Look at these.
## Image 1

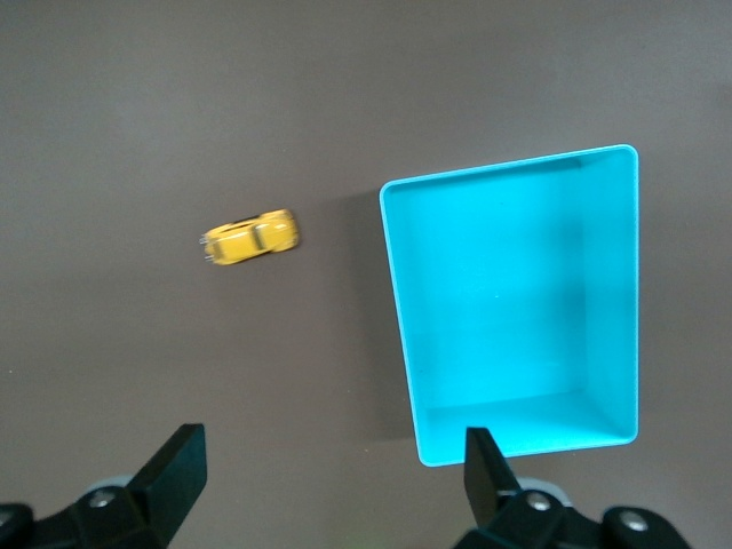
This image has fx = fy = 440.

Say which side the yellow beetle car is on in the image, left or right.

left

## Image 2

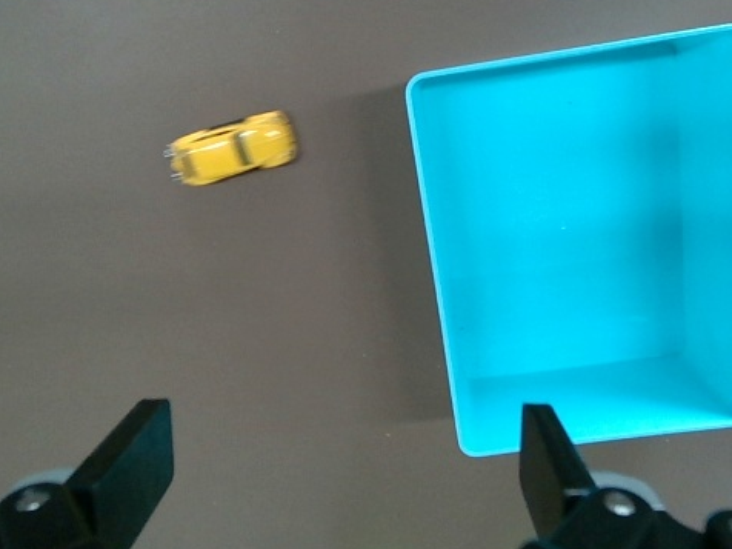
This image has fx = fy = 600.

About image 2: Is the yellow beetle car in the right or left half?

left

